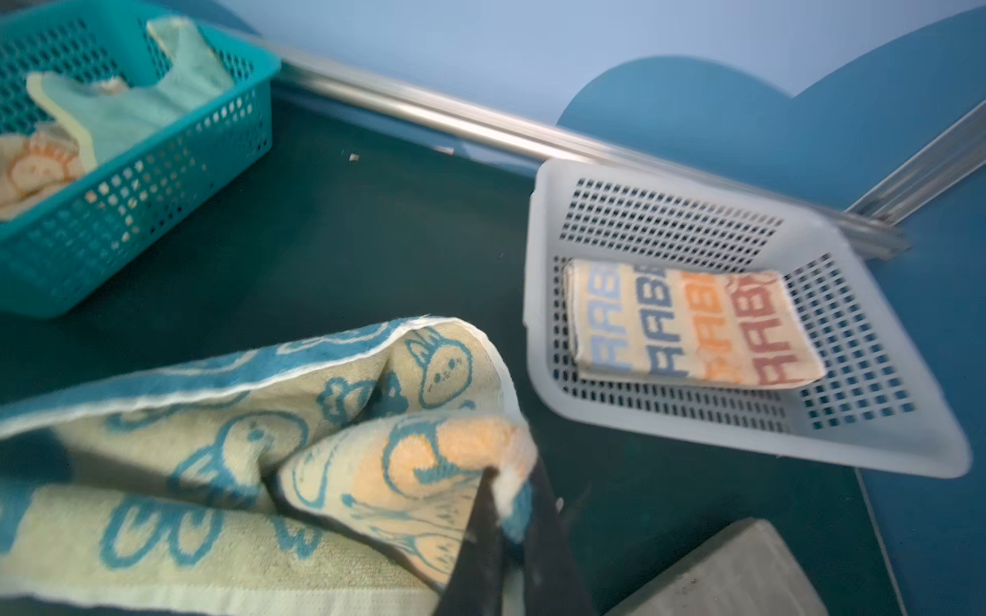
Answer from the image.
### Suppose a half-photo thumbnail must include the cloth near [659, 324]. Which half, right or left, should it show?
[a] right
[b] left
a

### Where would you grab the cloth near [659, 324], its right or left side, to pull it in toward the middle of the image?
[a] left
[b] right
a

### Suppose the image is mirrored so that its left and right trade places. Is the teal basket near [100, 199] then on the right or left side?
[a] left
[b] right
b

